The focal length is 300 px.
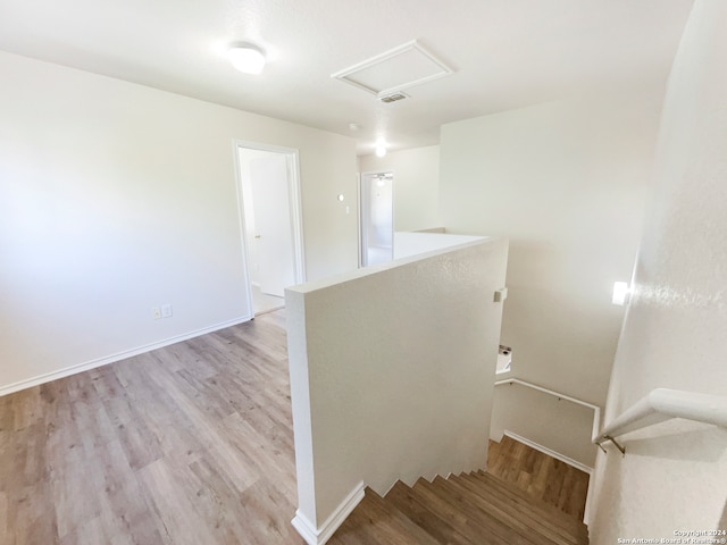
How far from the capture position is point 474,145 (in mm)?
3648

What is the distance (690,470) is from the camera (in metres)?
0.59

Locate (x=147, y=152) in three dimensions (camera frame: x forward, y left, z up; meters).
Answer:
(2.71, 1.93, 1.07)

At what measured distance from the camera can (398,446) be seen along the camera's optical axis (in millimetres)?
1641

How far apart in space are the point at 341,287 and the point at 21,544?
1.72 metres

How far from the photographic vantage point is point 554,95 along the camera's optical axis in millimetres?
2912

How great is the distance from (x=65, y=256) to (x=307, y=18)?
8.30 feet

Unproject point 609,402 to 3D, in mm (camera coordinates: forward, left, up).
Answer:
(2545, -2064, -1092)

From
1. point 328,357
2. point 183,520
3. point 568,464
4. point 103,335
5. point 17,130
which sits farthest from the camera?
point 568,464

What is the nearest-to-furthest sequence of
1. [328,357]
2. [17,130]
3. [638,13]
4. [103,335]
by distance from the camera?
[328,357] < [638,13] < [17,130] < [103,335]

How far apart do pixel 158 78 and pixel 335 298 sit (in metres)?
2.69

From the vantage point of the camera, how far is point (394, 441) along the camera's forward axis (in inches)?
63.1

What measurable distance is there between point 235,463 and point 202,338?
6.06ft

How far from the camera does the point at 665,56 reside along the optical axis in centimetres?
214

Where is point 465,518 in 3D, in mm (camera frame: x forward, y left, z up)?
(1500, -503, -1217)

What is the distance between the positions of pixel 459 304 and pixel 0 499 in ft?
8.46

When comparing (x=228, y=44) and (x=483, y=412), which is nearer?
(x=228, y=44)

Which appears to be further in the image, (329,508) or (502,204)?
(502,204)

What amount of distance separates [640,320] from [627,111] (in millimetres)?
2250

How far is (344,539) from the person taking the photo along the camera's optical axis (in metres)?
1.22

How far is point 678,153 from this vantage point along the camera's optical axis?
1314 millimetres

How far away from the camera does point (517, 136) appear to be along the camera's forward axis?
3330 mm

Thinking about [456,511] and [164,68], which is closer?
[456,511]
